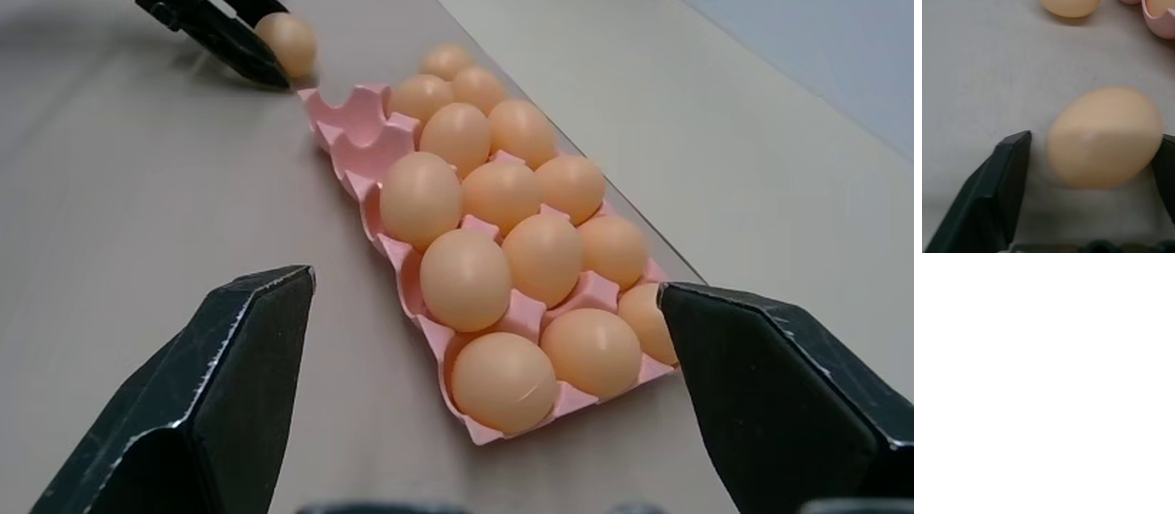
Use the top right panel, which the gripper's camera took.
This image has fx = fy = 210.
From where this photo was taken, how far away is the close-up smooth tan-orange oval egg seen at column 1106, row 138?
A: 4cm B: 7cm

B: 7cm

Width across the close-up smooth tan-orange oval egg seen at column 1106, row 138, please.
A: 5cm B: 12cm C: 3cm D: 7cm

A: 5cm

